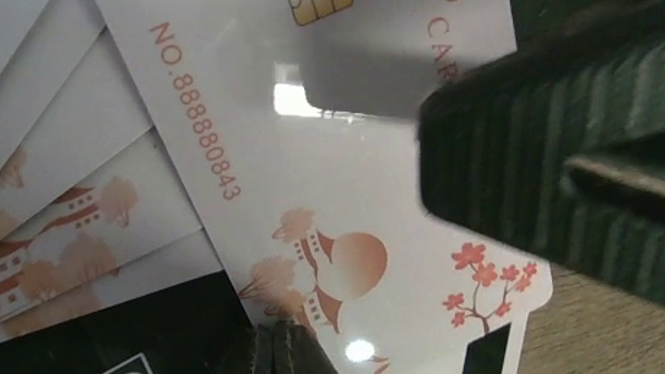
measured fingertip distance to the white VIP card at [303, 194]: 3 cm
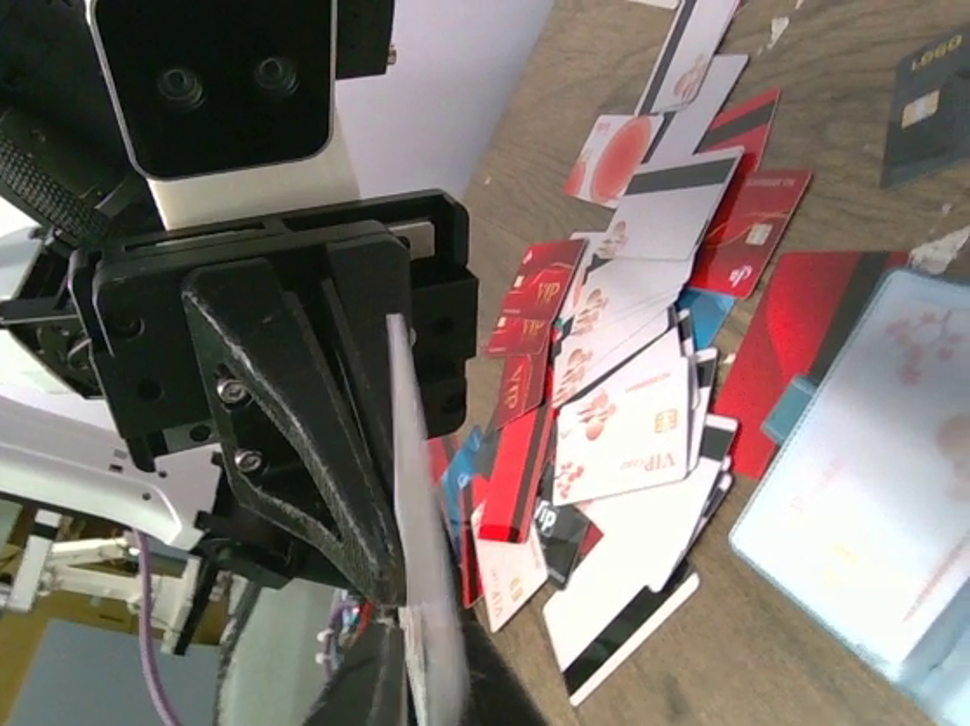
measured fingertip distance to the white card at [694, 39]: 39 cm
